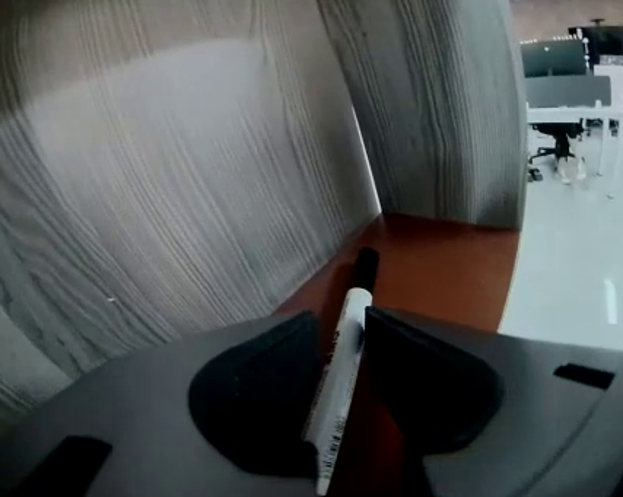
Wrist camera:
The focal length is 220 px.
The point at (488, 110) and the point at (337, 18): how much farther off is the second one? 0.022 metres
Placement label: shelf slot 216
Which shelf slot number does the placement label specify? The placement label specifies shelf slot 216.
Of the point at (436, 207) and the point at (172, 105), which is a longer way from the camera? the point at (436, 207)
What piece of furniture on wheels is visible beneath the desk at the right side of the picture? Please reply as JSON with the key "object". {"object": "office chair"}
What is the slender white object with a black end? A marker
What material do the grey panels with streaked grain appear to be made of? Wood or wood-effect laminate
